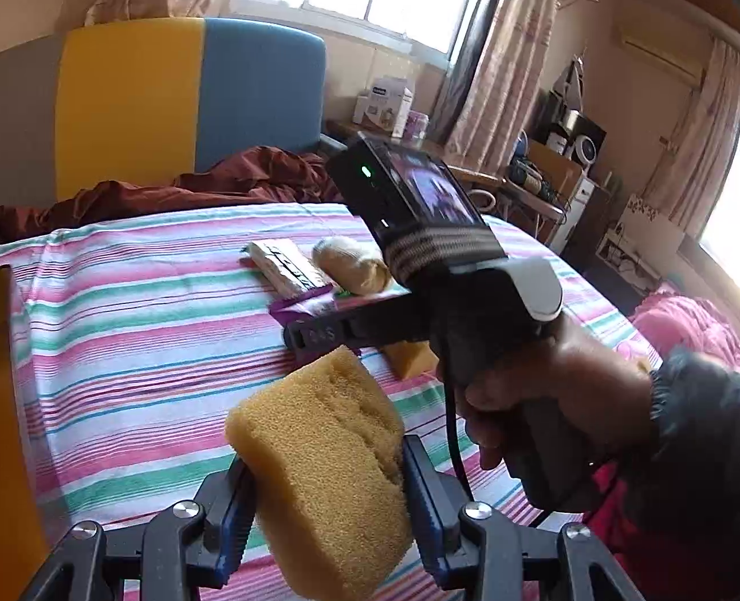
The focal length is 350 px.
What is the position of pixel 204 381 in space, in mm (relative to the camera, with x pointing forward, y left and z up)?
(208, 108, -52)

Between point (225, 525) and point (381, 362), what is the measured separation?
21.9 centimetres

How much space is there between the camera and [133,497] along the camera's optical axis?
5.11 inches

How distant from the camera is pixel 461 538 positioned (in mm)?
65

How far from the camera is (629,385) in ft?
0.404

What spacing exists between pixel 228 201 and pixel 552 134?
92.73 inches

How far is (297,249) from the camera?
0.348 metres

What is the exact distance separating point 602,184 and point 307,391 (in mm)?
3003

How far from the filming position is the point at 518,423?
0.151 meters

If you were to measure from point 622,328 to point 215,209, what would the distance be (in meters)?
0.726

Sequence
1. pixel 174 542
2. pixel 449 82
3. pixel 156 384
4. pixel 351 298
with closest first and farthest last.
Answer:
pixel 174 542, pixel 156 384, pixel 351 298, pixel 449 82

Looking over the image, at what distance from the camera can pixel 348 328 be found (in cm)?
15.6

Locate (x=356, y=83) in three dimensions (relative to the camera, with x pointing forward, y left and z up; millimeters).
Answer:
(1278, 29, 916)

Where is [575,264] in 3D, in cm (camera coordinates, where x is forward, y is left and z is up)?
(250.3, -167.3, 34.2)

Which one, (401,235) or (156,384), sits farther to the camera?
(156,384)

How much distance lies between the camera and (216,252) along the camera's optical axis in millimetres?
338

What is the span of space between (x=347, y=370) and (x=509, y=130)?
185.2 cm

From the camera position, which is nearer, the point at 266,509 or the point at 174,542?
the point at 174,542

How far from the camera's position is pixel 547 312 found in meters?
0.125

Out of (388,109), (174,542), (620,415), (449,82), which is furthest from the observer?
(449,82)

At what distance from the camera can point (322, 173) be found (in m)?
0.728

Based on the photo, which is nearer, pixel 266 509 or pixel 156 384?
pixel 266 509

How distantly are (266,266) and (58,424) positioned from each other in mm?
227
